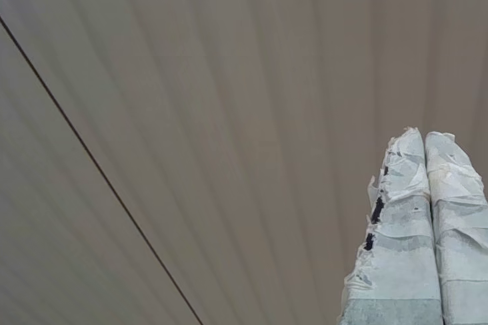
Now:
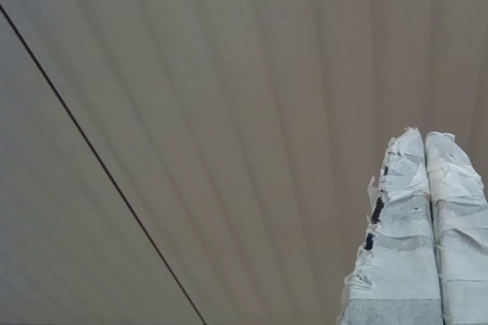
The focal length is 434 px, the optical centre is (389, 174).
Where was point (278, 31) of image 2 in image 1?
[314, 226]
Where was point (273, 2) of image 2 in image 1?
[312, 213]
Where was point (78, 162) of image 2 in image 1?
[159, 288]
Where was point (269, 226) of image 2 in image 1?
[298, 324]
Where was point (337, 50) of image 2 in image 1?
[354, 235]
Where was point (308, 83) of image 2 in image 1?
[333, 251]
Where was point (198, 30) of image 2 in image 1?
[259, 225]
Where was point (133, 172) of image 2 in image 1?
[199, 294]
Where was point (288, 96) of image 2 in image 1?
[319, 257]
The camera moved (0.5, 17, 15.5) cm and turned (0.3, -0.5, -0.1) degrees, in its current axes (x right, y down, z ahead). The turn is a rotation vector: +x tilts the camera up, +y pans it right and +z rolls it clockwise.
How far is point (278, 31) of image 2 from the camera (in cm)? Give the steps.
Match in image 1: (314, 226)
Lens distortion: small
With the camera's turn undone = (314, 226) rotated by (-0.3, 0.5, 0.1) degrees = (318, 228)
Disparity in y = 228 - 31 = 197 px
Pixels from centre = 228 - 174 = 54 px
Depth = (focal length * move down - pixels from centre * move ahead) / disparity = (434 * 17 - 54 * 15.5) / 197 = (7378 - 837) / 197 = 6541 / 197 = 33.2 cm
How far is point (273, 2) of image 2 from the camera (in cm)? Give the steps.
Match in image 1: (312, 213)
Lens distortion: small
With the camera's turn undone = (312, 213) rotated by (-0.3, 0.5, 0.1) degrees = (316, 215)
Disparity in y = 215 - 2 = 213 px
Pixels from centre = 215 - 174 = 41 px
Depth = (focal length * move down - pixels from centre * move ahead) / disparity = (434 * 17 - 41 * 15.5) / 213 = (7378 - 635.5) / 213 = 6742.5 / 213 = 31.7 cm
